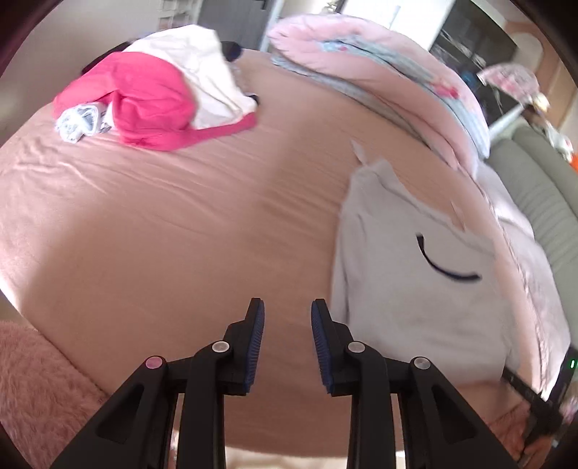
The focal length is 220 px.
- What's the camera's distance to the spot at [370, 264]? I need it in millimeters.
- approximately 217 mm
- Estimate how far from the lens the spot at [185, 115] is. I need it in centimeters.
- approximately 24.5 cm
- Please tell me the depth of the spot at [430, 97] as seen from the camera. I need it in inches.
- approximately 20.0 in
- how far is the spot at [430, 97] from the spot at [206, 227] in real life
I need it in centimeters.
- approximately 81.4 cm
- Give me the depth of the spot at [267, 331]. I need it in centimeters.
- approximately 15.2 cm
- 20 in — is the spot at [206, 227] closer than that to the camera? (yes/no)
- yes
